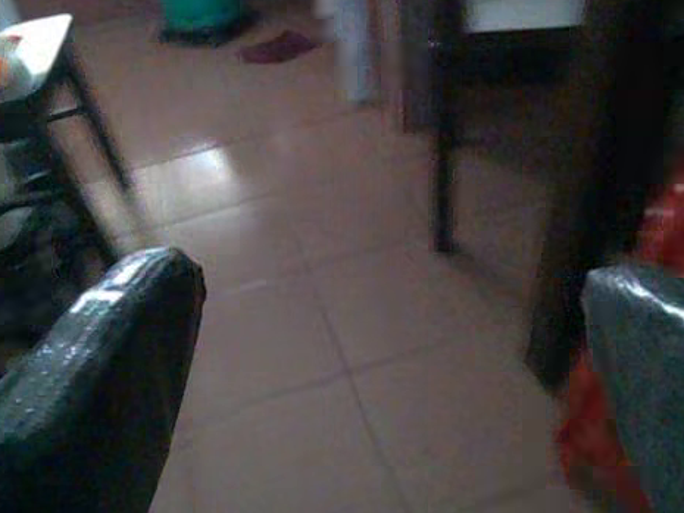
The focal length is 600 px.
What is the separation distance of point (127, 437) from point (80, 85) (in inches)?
53.90

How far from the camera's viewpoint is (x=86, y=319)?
0.073m

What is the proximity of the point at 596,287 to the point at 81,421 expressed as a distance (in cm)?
7.8

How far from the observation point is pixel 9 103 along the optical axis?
36.99 inches

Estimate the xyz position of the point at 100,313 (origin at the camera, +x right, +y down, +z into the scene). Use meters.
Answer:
(-0.030, 0.007, 0.074)

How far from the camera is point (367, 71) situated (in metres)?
1.578

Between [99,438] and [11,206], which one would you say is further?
[11,206]

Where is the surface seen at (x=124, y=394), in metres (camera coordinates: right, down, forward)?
(-0.026, 0.016, 0.071)

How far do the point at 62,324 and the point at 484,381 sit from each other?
3.070 ft

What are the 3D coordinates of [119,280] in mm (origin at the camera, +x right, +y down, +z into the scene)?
(-31, 3, 84)

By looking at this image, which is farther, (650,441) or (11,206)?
(11,206)

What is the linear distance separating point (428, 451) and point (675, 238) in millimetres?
475

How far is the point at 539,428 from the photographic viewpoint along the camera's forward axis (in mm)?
890

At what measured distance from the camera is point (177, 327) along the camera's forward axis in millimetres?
90

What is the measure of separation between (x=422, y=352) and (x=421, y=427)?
13.8 centimetres

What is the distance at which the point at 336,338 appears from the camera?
1.050 metres

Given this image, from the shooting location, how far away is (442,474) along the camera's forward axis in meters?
0.861

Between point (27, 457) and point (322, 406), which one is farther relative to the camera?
point (322, 406)

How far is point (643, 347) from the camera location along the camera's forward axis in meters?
0.083

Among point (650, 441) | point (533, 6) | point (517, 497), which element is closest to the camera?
point (650, 441)

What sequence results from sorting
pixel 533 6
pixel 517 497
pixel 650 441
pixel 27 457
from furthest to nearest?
1. pixel 533 6
2. pixel 517 497
3. pixel 650 441
4. pixel 27 457

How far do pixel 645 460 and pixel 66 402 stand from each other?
75 mm

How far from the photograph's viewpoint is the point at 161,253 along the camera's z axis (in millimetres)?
95
